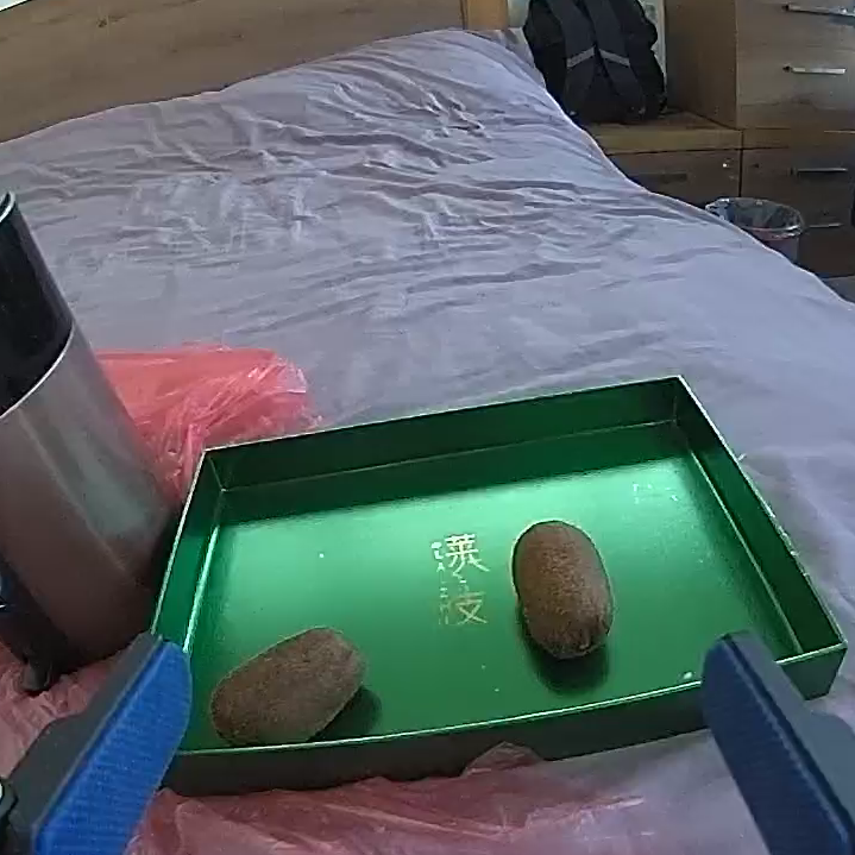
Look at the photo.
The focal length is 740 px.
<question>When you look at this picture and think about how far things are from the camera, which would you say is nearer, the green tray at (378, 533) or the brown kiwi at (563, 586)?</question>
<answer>the brown kiwi</answer>
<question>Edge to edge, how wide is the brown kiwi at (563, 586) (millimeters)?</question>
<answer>approx. 40 mm</answer>
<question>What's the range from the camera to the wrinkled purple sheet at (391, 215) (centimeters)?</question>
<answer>approx. 84.9 cm</answer>
